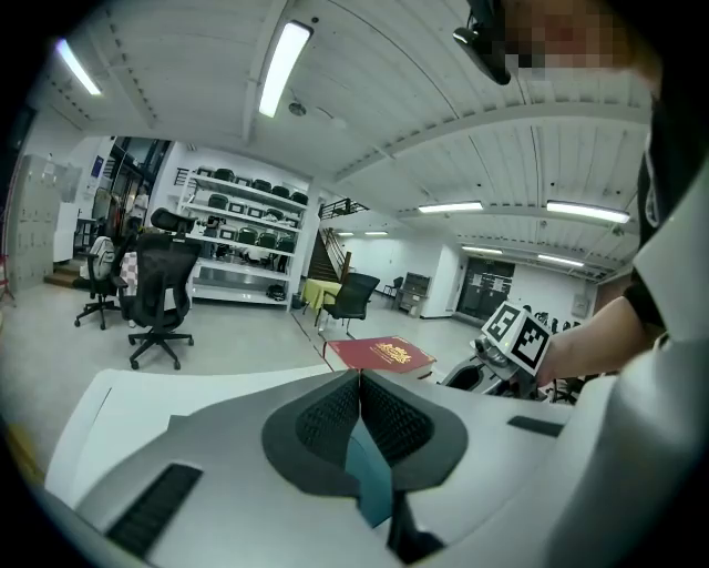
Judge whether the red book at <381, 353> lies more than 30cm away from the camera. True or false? True
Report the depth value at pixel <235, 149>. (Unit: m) 2.046m
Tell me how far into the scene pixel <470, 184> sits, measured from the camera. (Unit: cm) 226.9cm
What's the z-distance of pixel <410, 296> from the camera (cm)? 499.6cm
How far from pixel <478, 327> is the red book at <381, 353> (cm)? 637.9cm
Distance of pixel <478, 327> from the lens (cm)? 506.7cm
